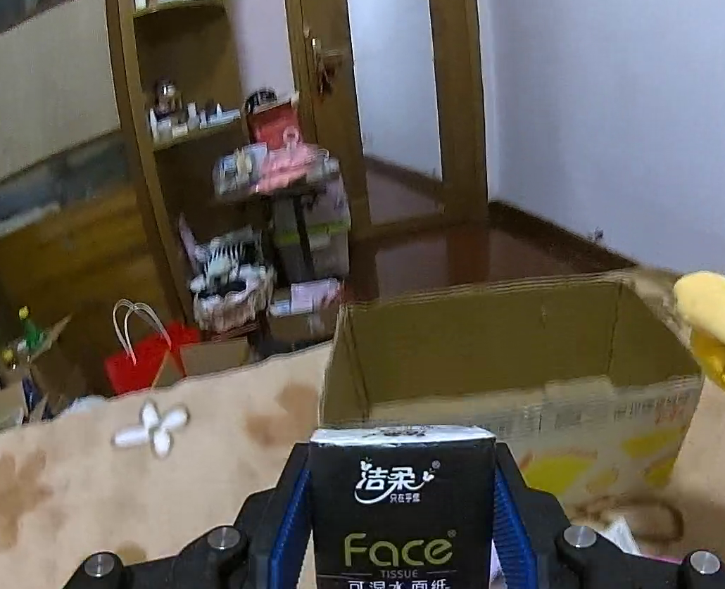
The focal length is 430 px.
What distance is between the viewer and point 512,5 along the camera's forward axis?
63.03 inches

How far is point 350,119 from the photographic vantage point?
1.879m

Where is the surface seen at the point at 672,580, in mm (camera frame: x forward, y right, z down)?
(53, 58, 53)

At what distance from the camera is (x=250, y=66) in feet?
5.353

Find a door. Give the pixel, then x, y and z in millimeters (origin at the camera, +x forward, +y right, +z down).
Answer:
(393,60), at (1861, 125, -1126)

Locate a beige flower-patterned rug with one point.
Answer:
(20, 517)

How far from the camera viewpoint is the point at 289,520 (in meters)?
0.078

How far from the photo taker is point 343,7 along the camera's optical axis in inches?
65.24

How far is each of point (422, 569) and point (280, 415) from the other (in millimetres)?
337

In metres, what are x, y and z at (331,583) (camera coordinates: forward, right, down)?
(0.089, -0.009, 0.070)

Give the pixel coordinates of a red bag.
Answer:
(139, 363)

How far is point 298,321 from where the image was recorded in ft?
4.276

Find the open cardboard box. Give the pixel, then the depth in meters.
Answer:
(513, 369), 0.368 meters

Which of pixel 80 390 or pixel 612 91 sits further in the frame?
pixel 612 91

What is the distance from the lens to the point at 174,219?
132.0cm

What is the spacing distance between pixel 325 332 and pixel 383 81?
128.3cm

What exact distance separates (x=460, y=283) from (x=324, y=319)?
60.8 centimetres

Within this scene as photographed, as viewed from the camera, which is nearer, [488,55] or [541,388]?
[541,388]

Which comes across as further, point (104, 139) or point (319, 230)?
point (319, 230)

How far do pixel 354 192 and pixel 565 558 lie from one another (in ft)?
6.652

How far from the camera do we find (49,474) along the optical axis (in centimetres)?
36.2
